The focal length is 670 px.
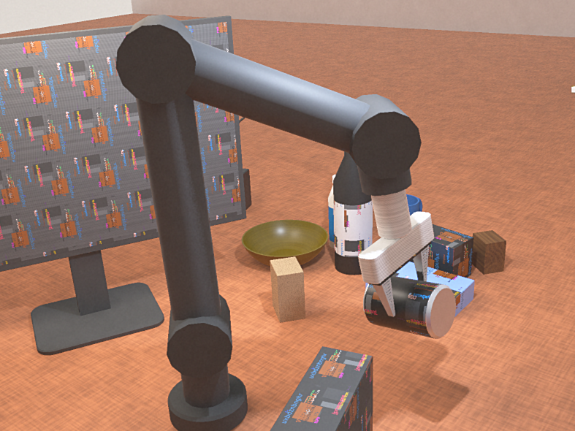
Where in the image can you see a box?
(288, 289)

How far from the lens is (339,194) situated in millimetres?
1272

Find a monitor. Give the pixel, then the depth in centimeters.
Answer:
(90, 174), 112.1 centimeters

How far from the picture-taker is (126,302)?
1249mm

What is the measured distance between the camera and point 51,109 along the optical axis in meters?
1.06

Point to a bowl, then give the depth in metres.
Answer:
(285, 240), 1.457 metres

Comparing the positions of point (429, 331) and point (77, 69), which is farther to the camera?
point (77, 69)

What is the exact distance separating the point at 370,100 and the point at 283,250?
636mm

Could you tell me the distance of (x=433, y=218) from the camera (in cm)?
156.4

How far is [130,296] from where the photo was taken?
50.04 inches

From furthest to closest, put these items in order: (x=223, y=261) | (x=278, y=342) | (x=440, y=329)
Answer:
1. (x=223, y=261)
2. (x=278, y=342)
3. (x=440, y=329)

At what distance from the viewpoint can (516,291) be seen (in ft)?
4.07

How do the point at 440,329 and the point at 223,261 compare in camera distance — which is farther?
the point at 223,261

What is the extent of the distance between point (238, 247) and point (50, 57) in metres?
0.60

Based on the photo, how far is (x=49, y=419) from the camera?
0.97 m

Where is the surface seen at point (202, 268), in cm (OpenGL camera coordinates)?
(-10.8, -6.7, -84.6)

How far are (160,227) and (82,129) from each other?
35.2cm

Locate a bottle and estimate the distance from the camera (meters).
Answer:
[351,218], 1.278 meters

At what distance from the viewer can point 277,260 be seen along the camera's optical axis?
119.3 cm

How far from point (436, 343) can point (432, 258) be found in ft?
0.73

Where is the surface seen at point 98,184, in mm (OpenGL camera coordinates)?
(-320, 53, -1132)
